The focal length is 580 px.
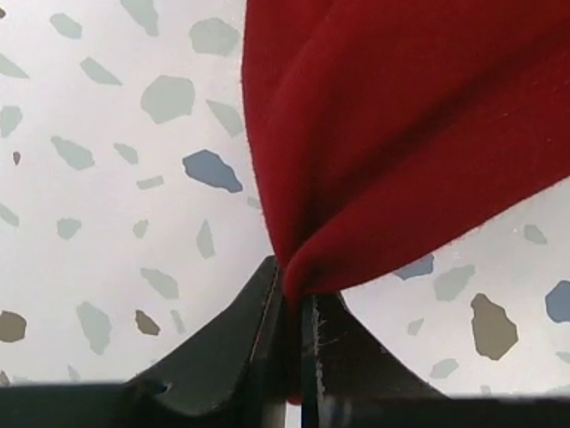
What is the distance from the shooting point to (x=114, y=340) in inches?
9.49

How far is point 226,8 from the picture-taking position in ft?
0.56

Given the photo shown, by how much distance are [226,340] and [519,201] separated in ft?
0.36

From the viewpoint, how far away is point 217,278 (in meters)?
0.21

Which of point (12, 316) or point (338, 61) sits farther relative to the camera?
point (12, 316)

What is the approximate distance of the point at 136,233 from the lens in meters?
0.22

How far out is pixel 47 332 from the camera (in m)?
0.25

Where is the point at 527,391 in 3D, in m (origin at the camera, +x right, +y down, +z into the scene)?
(0.086, 0.063, 0.201)

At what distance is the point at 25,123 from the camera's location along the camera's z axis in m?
0.21

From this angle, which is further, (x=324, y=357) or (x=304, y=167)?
(x=304, y=167)

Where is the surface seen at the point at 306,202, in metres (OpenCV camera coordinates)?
(0.006, -0.003, 0.155)

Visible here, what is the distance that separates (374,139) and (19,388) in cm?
12.5

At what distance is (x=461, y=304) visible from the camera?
0.19 meters

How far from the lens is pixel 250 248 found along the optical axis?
205mm

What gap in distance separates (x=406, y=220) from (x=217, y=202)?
71mm

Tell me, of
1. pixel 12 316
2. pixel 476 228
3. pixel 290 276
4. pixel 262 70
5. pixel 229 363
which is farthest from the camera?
pixel 12 316

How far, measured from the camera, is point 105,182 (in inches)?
8.25

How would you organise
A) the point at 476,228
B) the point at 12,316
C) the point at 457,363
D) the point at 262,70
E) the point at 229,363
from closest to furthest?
the point at 229,363 < the point at 262,70 < the point at 476,228 < the point at 457,363 < the point at 12,316

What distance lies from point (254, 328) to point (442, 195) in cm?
8.1

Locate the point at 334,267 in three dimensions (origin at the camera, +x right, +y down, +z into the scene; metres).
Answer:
(0.014, 0.015, 0.159)

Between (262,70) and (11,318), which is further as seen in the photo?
(11,318)

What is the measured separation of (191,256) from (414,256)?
0.08 meters

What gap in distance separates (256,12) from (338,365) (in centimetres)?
9.7
